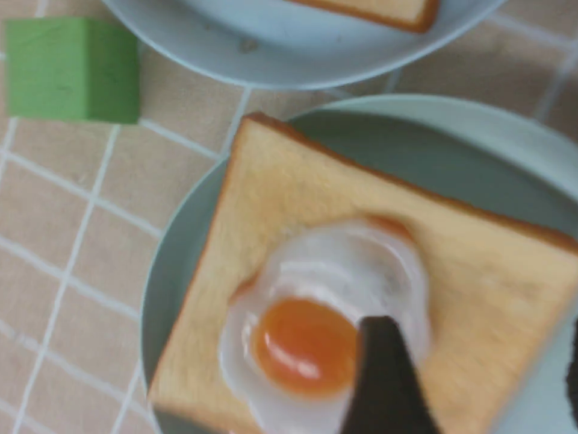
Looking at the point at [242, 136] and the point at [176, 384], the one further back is the point at [176, 384].
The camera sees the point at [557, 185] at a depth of 0.173 meters.
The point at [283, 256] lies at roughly 0.173 meters from the camera.
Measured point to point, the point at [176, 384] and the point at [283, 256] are 0.066 meters apart.
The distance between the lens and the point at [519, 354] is 0.172 meters.
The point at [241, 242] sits 0.175 meters from the camera.
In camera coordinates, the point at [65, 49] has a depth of 0.179 meters.
